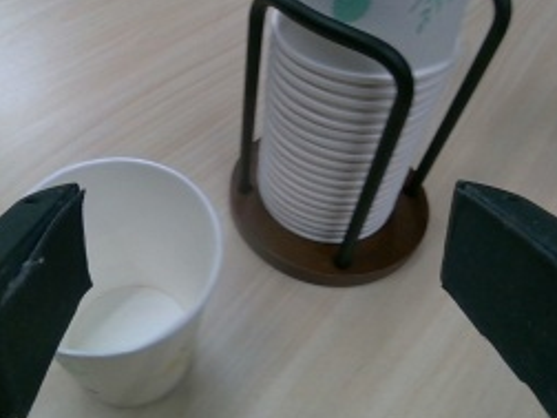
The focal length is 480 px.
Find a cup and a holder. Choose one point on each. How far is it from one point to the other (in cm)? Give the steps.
Cup: pixel (151, 222), depth ~ 19.8 cm
Holder: pixel (354, 262), depth ~ 23.0 cm
Gap across the image ~ 9.6 cm
Depth gap = 23.0 - 19.8 = 3.2 cm
Total distance = sqrt(gap across the image**2 + depth gap**2) = sqrt(9.6**2 + 3.2**2) = 10.1 cm
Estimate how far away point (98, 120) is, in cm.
30.7
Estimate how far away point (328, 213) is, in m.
0.22
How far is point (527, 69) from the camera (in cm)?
36.7
